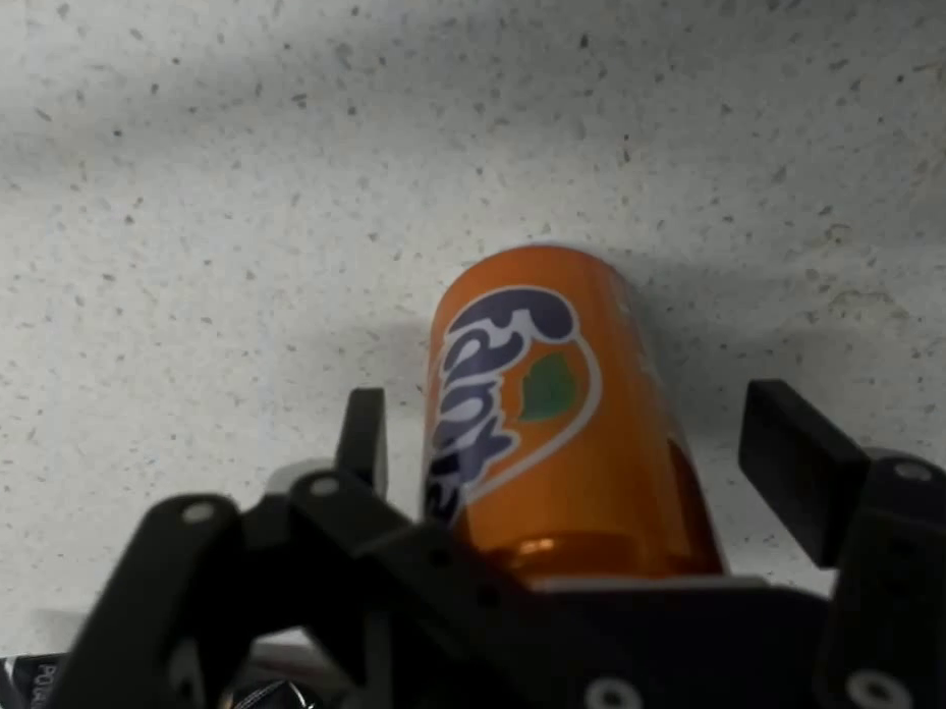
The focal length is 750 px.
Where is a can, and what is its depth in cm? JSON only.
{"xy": [547, 424], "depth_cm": 14.0}
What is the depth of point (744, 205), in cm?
17.9
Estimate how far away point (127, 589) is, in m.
0.10
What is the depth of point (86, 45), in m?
0.17
